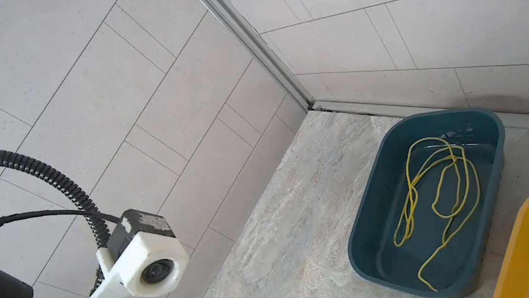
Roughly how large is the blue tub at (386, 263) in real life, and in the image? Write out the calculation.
Physical span ~ 24.4 cm
Edge pixels: (406, 292), (446, 110)
Span in the image = sqrt((446 - 406)**2 + (292 - 110)**2) = 186 px
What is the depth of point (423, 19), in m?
0.437
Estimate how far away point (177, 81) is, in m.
0.673
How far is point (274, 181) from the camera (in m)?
0.765
